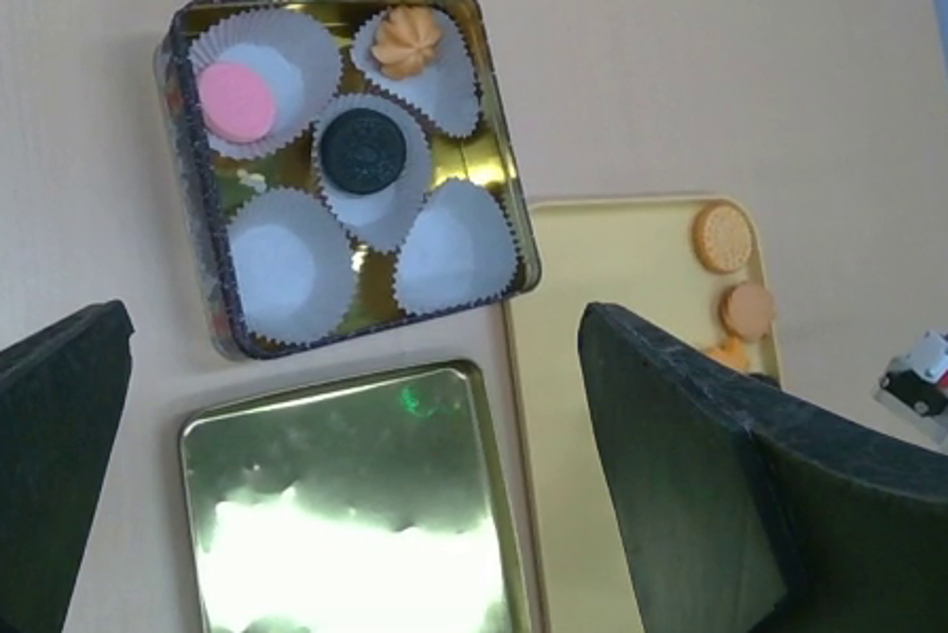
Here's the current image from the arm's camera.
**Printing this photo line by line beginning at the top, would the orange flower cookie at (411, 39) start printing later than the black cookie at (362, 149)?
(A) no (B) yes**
A

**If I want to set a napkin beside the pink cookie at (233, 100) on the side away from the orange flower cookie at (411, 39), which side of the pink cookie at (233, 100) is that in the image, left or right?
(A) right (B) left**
B

